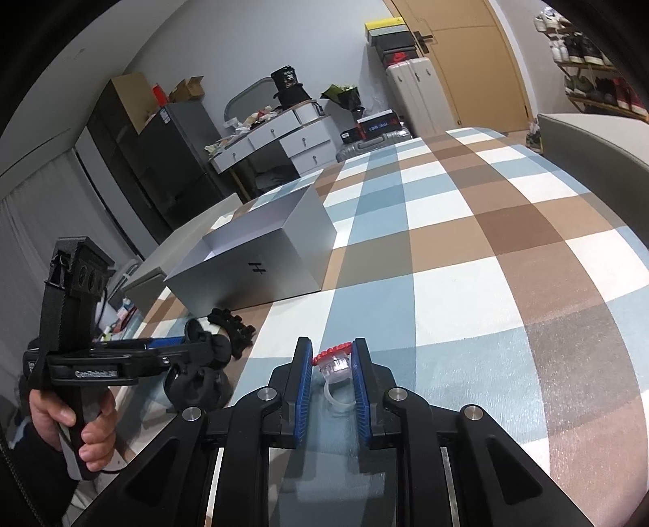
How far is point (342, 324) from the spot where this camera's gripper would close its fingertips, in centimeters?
4.2

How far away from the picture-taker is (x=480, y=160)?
273 millimetres

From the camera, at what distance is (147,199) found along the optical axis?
205.0 centimetres

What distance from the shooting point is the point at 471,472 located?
4.4 cm

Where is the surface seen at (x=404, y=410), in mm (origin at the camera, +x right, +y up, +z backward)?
(23, -40, -68)

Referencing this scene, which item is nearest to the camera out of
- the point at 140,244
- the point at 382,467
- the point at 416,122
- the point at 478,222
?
the point at 382,467

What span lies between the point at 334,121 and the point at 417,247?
78.15 inches

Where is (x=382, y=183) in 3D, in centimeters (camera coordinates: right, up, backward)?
(7.5, 14.5, -34.4)

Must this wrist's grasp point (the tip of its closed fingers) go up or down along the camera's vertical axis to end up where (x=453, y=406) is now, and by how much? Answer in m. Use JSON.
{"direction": "down", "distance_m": 0.022}

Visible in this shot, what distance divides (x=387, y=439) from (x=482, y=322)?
0.307ft

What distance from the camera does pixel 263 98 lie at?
1633 mm

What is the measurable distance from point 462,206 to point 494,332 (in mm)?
148

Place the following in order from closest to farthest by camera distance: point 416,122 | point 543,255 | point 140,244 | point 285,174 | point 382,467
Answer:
point 382,467
point 543,255
point 416,122
point 285,174
point 140,244

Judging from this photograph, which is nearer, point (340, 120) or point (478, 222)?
point (478, 222)

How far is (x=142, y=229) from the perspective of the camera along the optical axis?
7.646 feet

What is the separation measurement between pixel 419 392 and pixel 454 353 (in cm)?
2.8

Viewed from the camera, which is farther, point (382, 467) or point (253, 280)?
point (253, 280)

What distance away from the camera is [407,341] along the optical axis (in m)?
0.137

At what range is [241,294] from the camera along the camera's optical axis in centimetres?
23.1

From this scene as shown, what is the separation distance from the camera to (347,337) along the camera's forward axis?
0.526ft

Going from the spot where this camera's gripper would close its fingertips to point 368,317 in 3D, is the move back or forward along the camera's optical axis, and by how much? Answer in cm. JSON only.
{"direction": "forward", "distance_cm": 3.6}

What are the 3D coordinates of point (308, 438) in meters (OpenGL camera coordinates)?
(-0.013, -0.085, -0.115)

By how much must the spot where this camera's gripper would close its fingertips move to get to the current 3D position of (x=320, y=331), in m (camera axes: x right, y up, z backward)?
(-0.009, 0.001, -0.045)

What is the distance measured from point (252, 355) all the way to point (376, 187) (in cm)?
28.2

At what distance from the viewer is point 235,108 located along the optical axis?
1.701m

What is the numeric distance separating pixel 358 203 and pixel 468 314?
9.10 inches

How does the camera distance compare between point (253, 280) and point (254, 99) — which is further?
point (254, 99)
